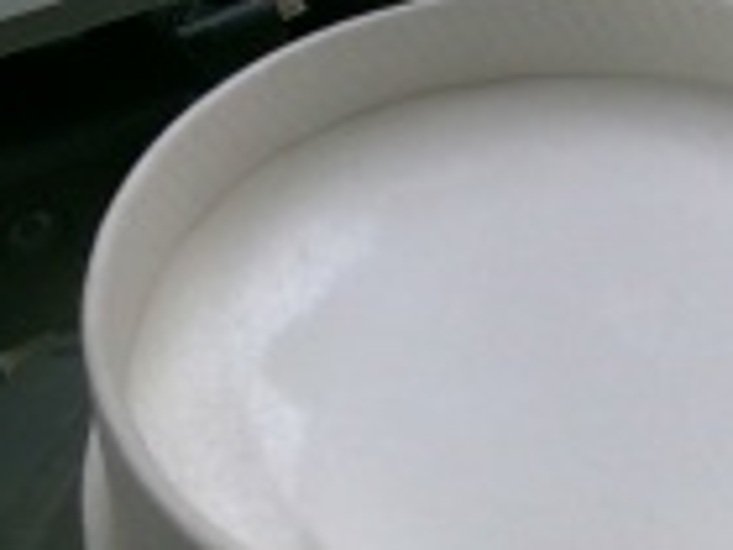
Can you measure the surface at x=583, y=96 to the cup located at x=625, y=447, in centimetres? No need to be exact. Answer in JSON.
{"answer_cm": 3}
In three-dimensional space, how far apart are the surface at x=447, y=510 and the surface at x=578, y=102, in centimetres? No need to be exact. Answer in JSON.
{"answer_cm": 4}
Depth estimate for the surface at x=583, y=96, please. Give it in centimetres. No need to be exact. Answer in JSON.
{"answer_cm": 8}
